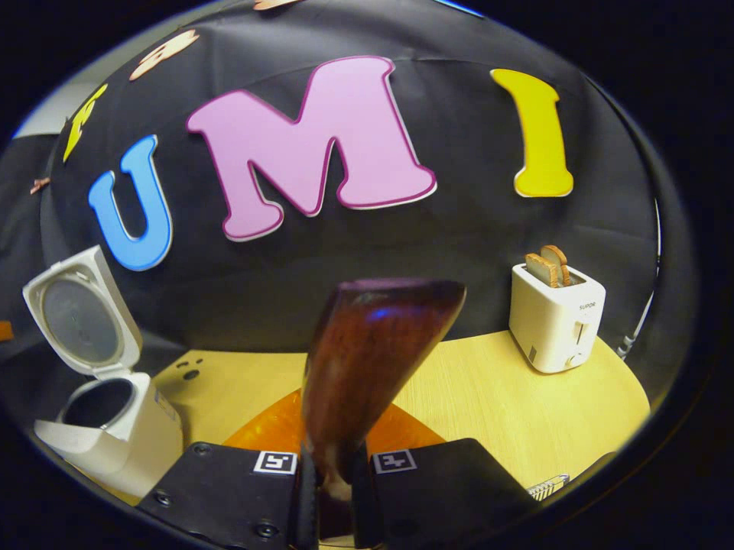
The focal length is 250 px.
Prompt: Point (355, 259) is how far from the camera?
Response: 41.7 cm.

Prompt: what depth is point (209, 123) at
Response: 27.2 cm.

Prompt: How far is point (371, 247) from where the picture was taken?
Response: 40.6 cm.

Prompt: I want to know how far point (396, 156) is from the camera.
Response: 32.5 cm.

Prompt: How much further away from here is point (227, 282) than point (203, 445)?
Response: 38.1 cm.

Prompt: What's the depth to point (164, 292)?
Response: 44.5 cm.

